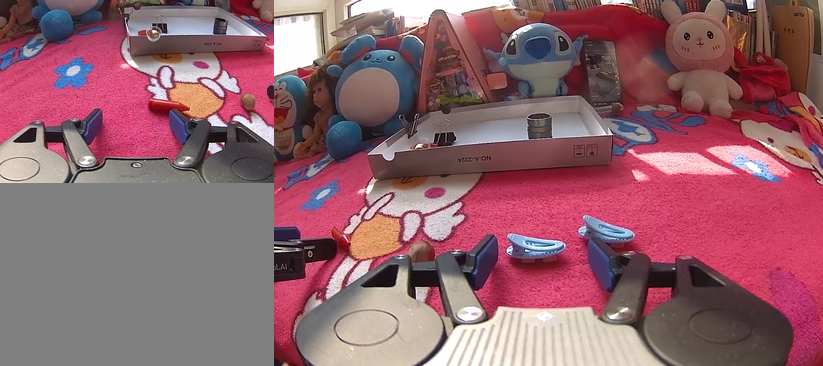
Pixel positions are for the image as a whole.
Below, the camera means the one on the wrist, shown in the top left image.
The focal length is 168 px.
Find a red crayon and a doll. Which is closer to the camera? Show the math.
Red crayon: at (166, 105), depth: about 17.1 cm
Doll: at (19, 6), depth: about 38.5 cm
Depths: 17.1 < 38.5
Closer: red crayon
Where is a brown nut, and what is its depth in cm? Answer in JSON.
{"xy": [247, 101], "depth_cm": 16.3}
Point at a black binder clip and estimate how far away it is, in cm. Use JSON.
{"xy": [161, 26], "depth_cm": 35.4}
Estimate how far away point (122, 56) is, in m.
0.278
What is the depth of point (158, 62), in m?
0.259
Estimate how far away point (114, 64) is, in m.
0.261
